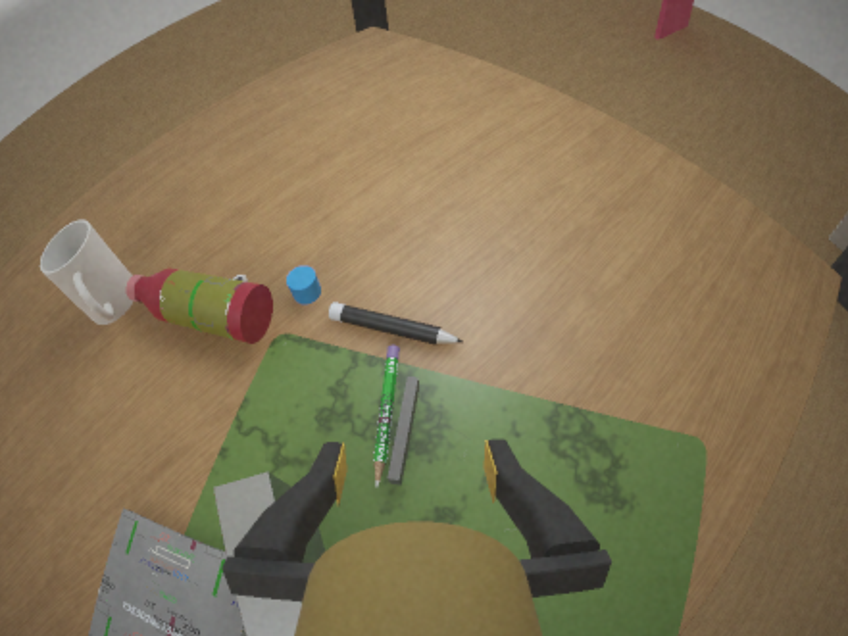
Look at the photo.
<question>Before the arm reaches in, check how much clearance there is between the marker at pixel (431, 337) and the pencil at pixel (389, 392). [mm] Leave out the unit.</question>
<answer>12</answer>
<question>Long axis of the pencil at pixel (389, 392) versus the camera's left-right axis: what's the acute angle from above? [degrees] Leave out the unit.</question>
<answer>86</answer>
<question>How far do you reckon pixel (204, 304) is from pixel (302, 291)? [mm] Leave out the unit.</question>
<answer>95</answer>
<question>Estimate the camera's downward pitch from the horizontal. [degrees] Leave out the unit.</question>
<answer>57</answer>
